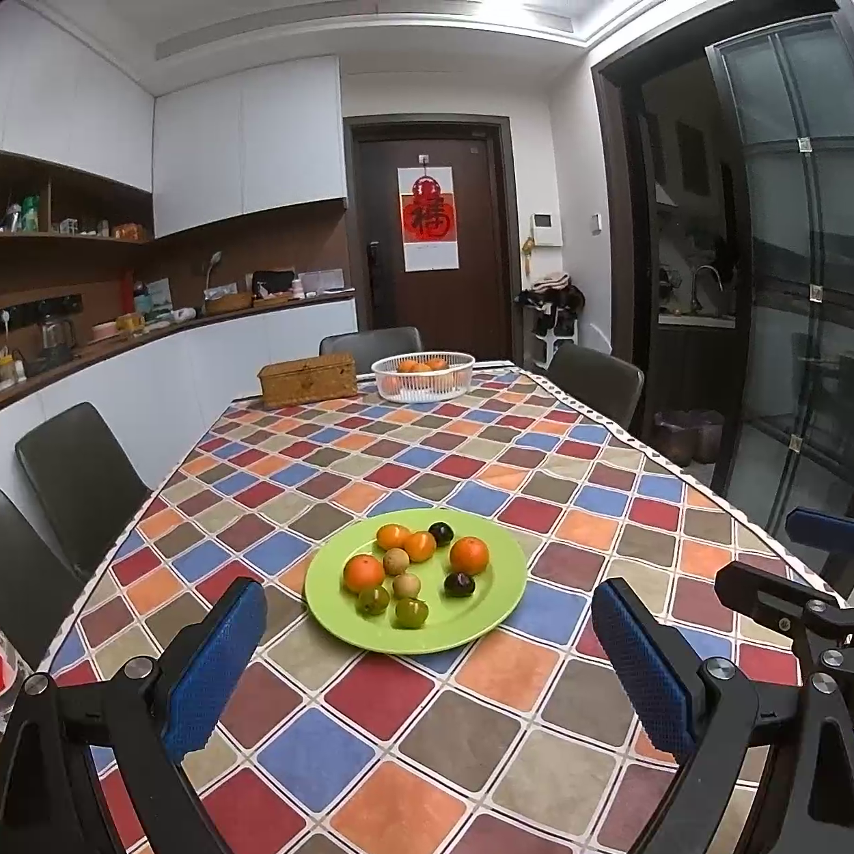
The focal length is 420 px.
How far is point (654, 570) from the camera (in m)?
0.392
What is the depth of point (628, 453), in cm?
65.1
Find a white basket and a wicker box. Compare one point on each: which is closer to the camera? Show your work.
White basket: pixel (424, 376), depth ≈ 92.3 cm
Wicker box: pixel (308, 380), depth ≈ 102.5 cm
Compare the depths: 92.3 < 102.5
Answer: white basket
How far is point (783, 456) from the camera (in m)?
1.063
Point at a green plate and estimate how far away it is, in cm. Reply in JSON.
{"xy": [489, 619], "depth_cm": 33.8}
